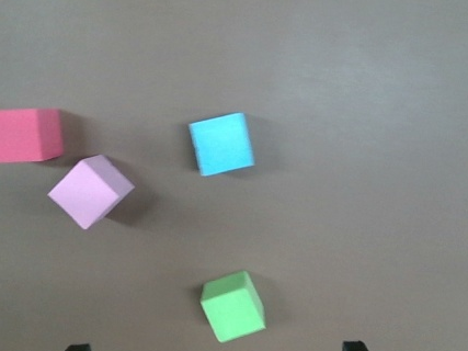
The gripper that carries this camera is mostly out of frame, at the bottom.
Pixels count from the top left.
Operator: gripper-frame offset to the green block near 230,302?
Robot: 0.6 centimeters to the left / 11.1 centimeters down / 33.9 centimeters forward.
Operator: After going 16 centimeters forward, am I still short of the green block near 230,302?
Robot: Yes.
